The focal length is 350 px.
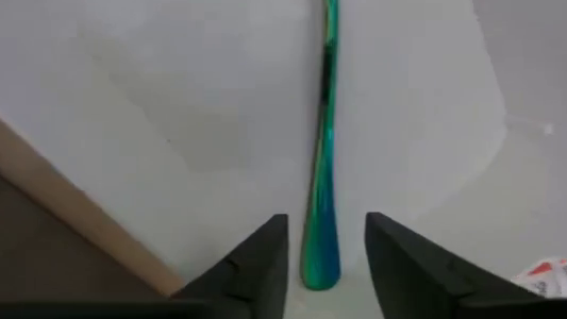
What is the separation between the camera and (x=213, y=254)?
0.477ft

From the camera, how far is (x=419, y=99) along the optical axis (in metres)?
0.137

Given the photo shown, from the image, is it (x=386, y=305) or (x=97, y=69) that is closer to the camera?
(x=386, y=305)

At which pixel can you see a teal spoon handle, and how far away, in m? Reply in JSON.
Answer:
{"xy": [321, 183], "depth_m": 0.142}

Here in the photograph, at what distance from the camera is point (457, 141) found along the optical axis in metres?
0.149

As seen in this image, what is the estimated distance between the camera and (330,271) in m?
0.162

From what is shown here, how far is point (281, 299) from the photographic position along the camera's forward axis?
0.292 feet

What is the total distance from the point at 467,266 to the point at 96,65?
11.5 centimetres

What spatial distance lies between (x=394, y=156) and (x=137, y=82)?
0.338ft

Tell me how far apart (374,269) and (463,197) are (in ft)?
0.304

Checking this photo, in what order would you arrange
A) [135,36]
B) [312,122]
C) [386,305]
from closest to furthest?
[386,305], [135,36], [312,122]

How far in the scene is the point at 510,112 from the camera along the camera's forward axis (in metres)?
0.148

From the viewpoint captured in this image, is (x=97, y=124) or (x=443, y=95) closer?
(x=97, y=124)

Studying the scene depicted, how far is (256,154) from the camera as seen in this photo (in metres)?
0.132

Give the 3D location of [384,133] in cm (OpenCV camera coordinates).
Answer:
(4.1, -1.1, 14.0)

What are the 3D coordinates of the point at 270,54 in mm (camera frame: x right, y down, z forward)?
(-4, -36, 118)

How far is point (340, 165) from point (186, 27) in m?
0.077

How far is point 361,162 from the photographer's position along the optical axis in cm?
14.3
